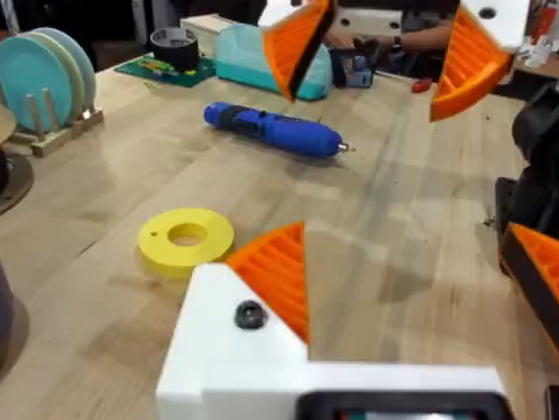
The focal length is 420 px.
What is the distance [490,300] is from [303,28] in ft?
0.967

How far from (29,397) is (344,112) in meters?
0.600

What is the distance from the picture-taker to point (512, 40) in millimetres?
247

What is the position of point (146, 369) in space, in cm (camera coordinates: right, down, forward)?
(-9.6, 11.5, 31.3)

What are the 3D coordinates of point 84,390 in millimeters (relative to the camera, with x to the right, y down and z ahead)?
(-133, 123, 298)

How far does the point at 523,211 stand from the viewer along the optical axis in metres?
0.452

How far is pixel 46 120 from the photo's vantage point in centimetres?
56.5

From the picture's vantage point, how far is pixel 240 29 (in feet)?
2.615

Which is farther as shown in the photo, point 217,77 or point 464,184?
point 217,77

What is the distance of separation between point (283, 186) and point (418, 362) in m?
0.270

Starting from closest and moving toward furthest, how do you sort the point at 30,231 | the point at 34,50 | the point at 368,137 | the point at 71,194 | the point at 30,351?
the point at 30,351, the point at 30,231, the point at 71,194, the point at 34,50, the point at 368,137

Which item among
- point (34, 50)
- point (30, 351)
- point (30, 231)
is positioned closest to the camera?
point (30, 351)

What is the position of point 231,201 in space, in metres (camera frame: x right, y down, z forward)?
(-0.055, -0.010, 0.493)

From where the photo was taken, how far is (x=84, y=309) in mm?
355

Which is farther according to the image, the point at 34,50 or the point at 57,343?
the point at 34,50

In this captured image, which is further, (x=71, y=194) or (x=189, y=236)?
(x=71, y=194)

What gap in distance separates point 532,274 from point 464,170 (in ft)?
1.509

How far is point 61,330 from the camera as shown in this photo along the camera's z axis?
33.7 centimetres

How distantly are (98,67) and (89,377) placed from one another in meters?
2.337

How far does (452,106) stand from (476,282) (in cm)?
22.6

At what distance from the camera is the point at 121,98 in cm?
71.7

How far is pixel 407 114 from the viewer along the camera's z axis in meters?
0.745

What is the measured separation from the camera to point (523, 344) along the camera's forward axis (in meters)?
0.349
